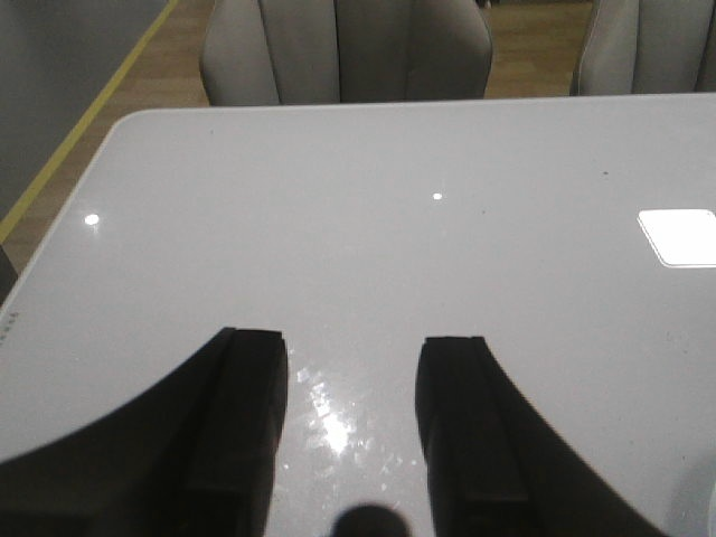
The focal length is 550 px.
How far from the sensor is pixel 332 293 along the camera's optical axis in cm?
51.8

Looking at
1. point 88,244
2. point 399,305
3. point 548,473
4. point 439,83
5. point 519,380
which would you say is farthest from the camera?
point 439,83

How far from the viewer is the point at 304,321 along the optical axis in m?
0.493

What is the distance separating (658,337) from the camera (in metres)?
0.467

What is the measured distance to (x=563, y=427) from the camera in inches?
16.08

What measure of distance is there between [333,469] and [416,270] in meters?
0.213

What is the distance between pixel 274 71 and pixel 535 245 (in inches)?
25.14

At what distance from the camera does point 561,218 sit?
0.590 metres

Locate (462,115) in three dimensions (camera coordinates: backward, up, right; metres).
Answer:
(-0.759, 0.177, 0.143)

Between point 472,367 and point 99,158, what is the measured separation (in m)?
0.713

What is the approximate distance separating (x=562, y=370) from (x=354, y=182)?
1.047 feet

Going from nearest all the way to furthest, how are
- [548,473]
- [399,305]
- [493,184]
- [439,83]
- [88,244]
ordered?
[548,473] < [399,305] < [88,244] < [493,184] < [439,83]

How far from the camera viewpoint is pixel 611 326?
47.8 centimetres

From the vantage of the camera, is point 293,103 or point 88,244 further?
point 293,103

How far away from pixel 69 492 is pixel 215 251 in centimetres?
52.0

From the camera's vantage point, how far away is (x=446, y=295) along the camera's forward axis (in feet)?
1.675

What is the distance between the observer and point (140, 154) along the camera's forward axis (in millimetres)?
711

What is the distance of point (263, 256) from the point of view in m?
0.560

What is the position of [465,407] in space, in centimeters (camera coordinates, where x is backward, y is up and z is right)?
(-9.1, -2.7, 1.8)

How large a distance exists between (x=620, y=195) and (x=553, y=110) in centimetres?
19.5

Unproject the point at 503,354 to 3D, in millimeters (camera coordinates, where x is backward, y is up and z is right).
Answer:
(-460, -92, 121)

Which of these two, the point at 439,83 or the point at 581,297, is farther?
the point at 439,83

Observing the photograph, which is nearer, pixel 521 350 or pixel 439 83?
pixel 521 350
